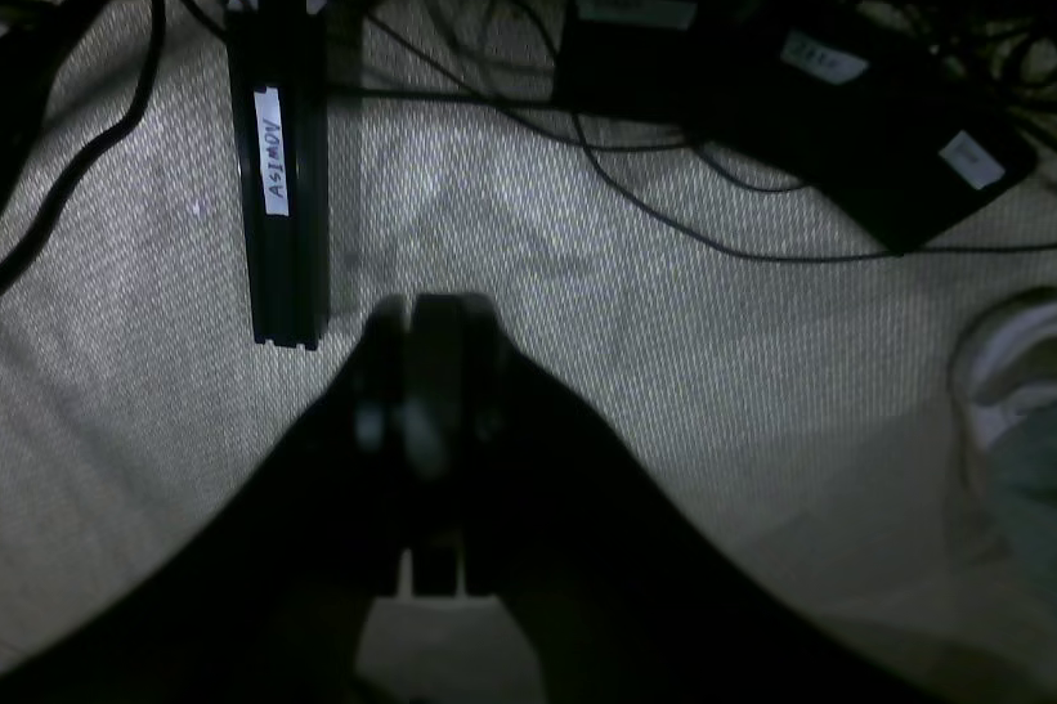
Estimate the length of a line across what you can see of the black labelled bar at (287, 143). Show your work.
True size ≈ 6.8 cm
Edge pixels: (238, 144), (326, 143)
Apparent size = √((326 − 238)² + (144 − 143)²) = 88 px
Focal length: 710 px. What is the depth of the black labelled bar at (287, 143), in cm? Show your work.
Depth = focal length × true size / apparent size = 710 × 6.8 / 88 = 54.9 cm
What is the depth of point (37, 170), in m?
0.64
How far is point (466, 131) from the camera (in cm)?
57.3
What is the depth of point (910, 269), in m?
0.62
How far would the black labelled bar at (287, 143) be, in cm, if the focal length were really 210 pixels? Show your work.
Depth = focal length × true size / apparent size = 210 × 6.8 / 88 = 16.2 cm
